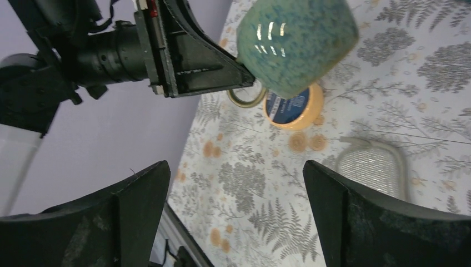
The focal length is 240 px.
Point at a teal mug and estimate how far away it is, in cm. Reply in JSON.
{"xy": [298, 33], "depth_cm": 19.0}
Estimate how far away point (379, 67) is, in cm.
35.6
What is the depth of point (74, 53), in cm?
25.3
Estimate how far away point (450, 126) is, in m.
0.28
